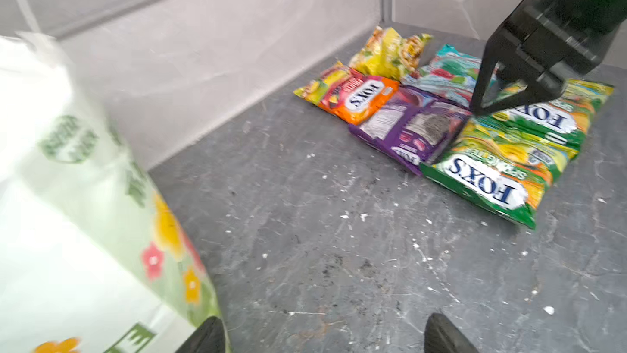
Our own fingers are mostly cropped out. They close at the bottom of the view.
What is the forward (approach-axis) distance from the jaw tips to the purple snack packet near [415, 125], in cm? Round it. 35cm
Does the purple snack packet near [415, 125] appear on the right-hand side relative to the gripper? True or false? true
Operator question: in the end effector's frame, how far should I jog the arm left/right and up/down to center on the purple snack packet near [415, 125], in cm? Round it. 13cm to the right and 5cm down
